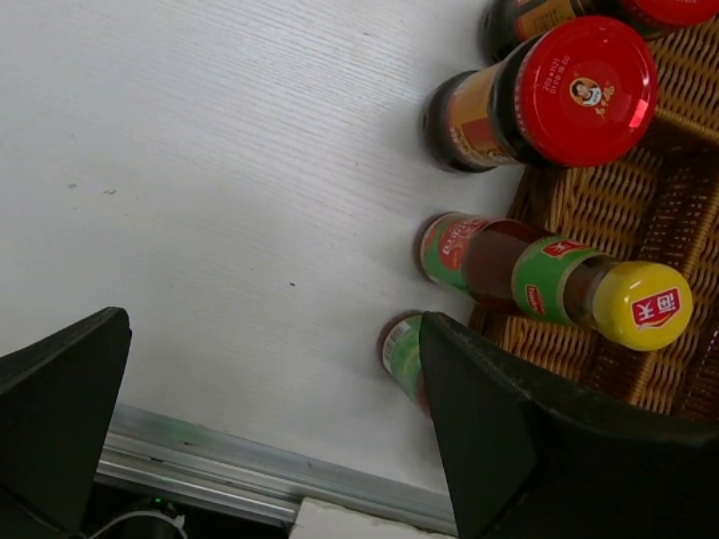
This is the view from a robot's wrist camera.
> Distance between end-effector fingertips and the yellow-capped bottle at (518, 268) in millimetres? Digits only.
149
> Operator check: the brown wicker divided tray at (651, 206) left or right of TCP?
right
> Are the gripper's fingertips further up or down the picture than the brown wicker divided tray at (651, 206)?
down
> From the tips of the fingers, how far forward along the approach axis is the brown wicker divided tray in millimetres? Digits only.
194
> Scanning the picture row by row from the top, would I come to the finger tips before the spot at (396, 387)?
yes
